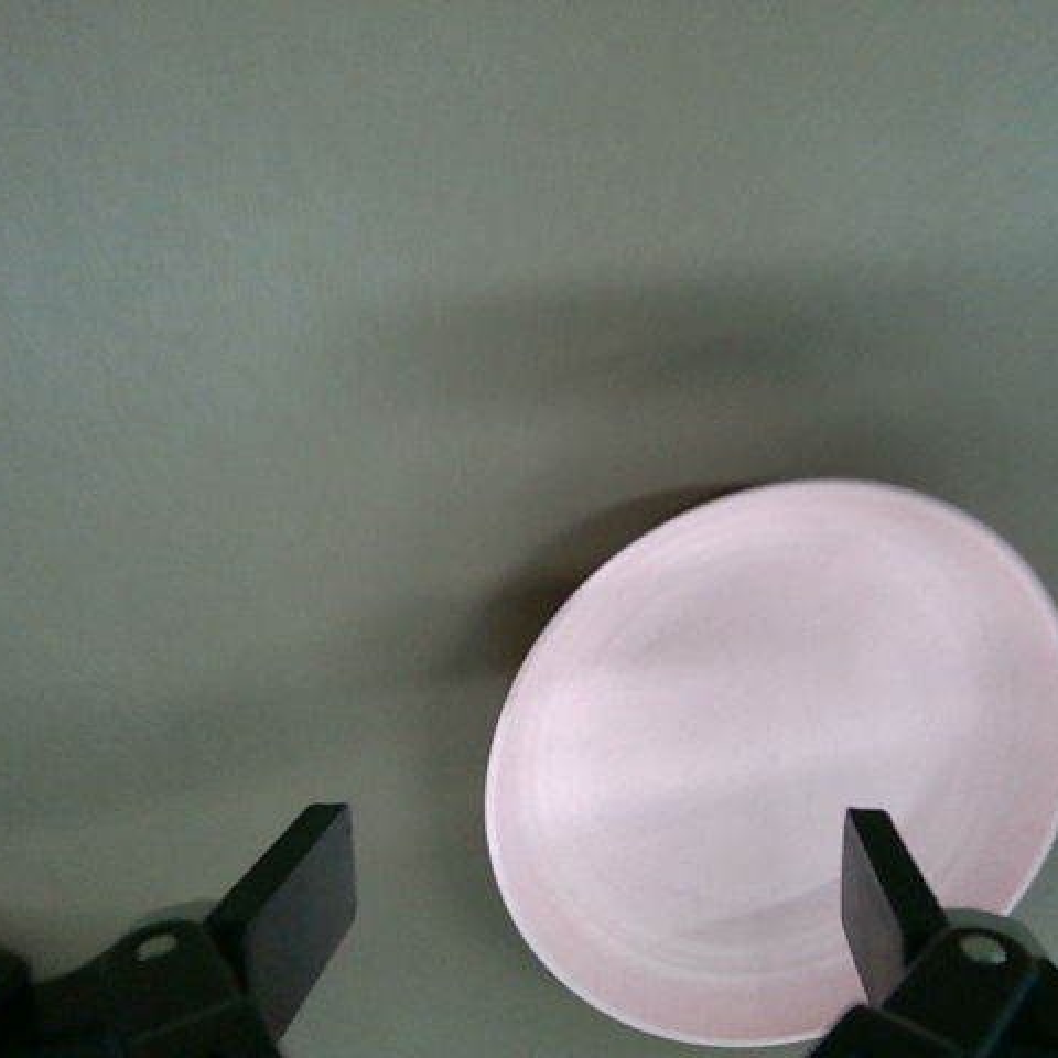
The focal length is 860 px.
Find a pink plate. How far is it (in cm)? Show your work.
Position in the image: (787, 750)
Opposite edges: (517, 924), (1040, 584)
Apparent span = sqrt((1040 - 517)^2 + (924 - 584)^2) = 624 px
Physical span ≈ 19.6 cm
Depth = focal length * physical span / apparent span = 860 * 19.6 / 624 = 27.0 cm
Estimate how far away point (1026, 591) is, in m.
0.271
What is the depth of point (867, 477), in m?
0.282
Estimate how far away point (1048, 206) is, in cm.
26.8
